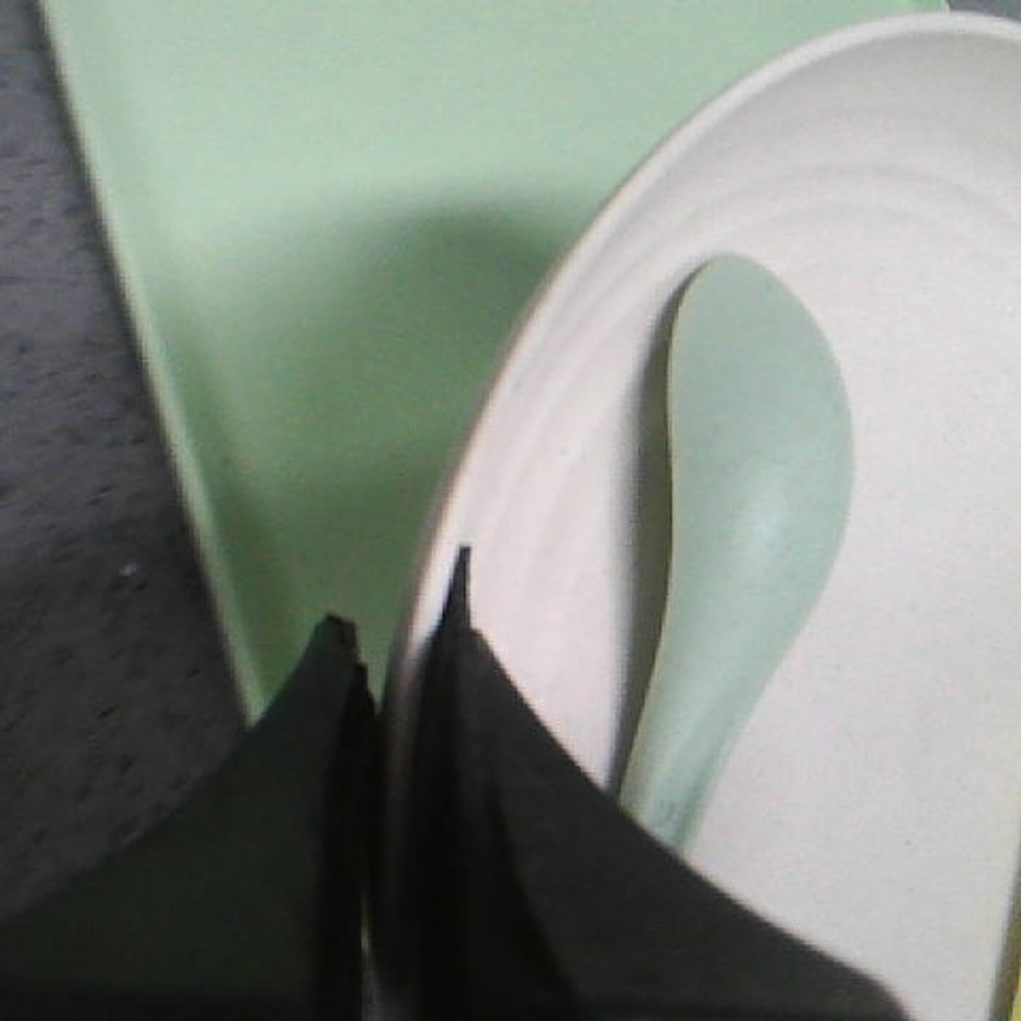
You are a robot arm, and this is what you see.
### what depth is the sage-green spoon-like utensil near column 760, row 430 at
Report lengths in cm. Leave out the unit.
17.8

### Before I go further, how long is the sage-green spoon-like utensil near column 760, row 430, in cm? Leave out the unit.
8.5

